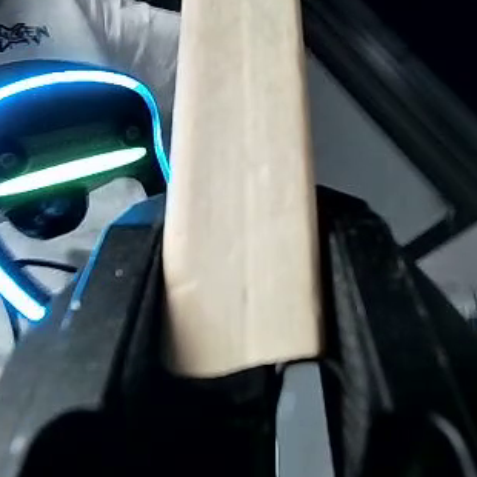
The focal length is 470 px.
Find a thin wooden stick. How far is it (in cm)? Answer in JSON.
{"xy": [240, 246], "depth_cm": 7.0}
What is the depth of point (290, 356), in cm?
6.3
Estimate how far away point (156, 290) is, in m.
0.068
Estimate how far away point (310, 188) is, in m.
0.074
